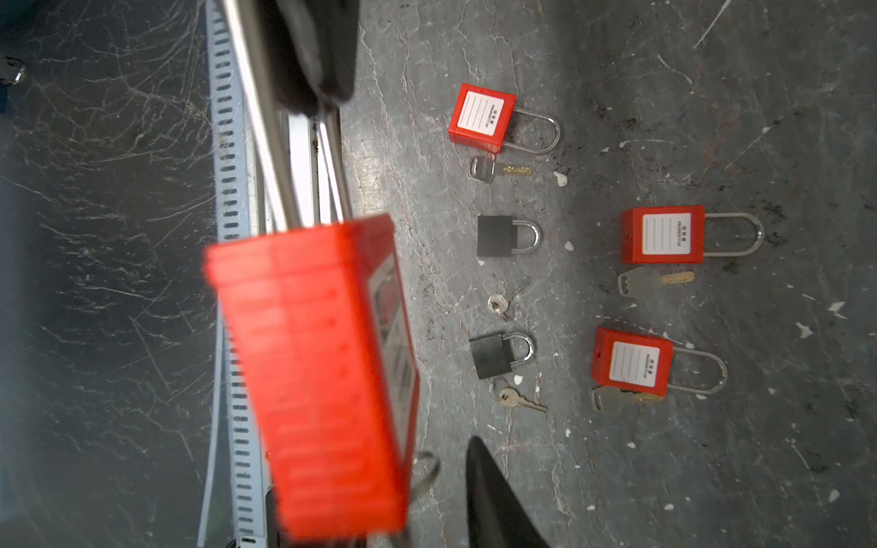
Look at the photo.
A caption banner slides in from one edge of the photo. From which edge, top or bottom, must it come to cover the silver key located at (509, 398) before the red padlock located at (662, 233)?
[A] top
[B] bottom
[B]
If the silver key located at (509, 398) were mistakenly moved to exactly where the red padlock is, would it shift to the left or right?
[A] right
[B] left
[A]
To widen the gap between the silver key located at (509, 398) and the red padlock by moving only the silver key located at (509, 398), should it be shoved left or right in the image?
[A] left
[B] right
[A]
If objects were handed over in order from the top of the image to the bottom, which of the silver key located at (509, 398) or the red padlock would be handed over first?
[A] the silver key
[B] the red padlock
[B]
